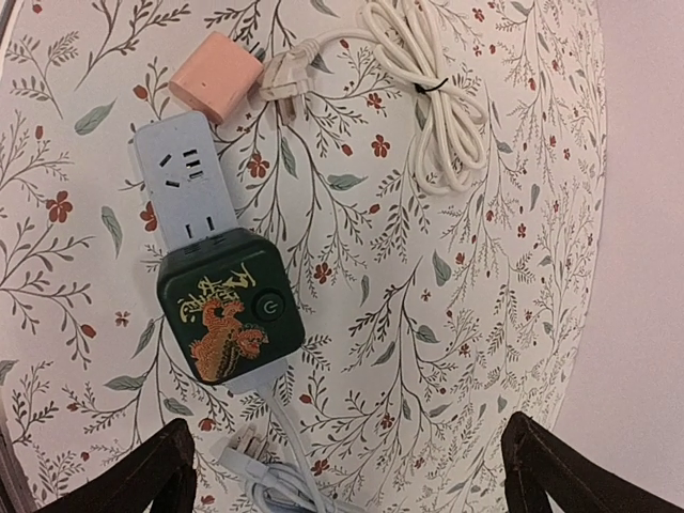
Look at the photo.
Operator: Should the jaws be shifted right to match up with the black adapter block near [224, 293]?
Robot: no
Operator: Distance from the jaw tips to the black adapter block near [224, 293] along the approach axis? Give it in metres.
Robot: About 0.063 metres.
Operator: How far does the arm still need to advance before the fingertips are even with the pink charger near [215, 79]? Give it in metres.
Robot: Around 0.144 metres to go.
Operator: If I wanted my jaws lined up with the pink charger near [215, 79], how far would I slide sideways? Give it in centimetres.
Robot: Roughly 7.3 centimetres left for the pink charger near [215, 79].
